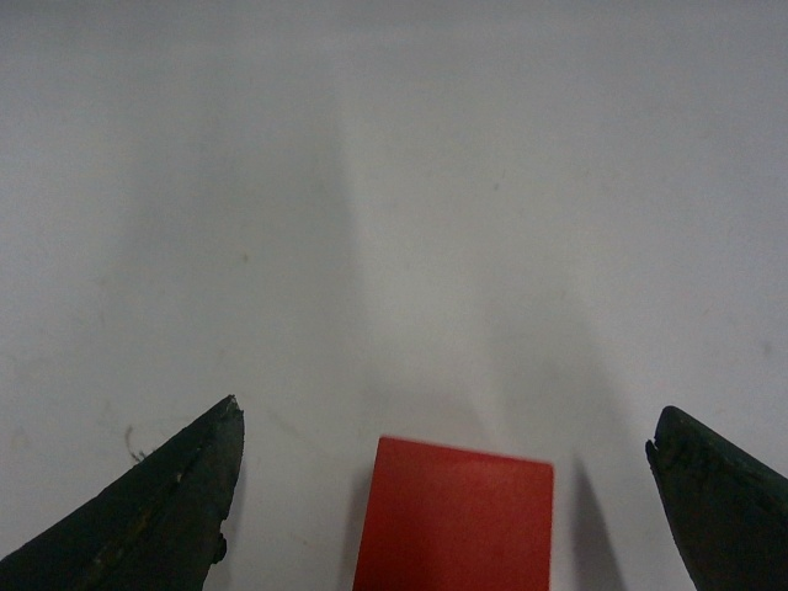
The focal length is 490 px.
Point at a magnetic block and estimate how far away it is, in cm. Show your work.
Location: (452, 517)
Opposite edges: (366, 513), (551, 523)
Apparent size = √((551 - 366)² + (523 - 513)²) = 185 px
Physical size ≈ 3.2 cm
Distance from the camera = focal length × physical size / apparent size = 490 × 3.2 / 185 = 8.5 cm
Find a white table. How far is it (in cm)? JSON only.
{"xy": [394, 185], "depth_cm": 15.8}
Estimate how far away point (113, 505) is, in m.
0.069
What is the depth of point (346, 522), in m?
0.115
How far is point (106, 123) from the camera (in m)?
0.170
